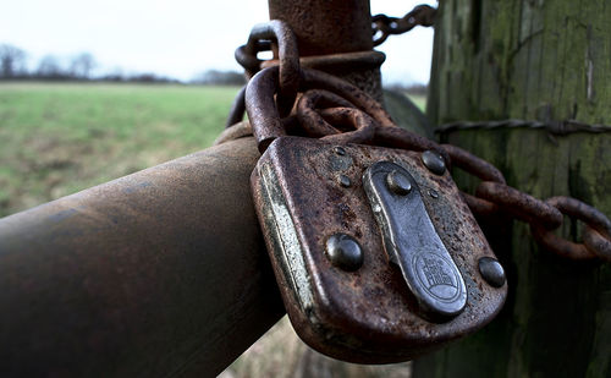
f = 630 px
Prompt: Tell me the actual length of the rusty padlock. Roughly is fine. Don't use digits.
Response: nine centimetres

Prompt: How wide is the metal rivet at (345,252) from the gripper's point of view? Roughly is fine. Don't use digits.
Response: one centimetre

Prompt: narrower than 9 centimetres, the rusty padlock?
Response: yep

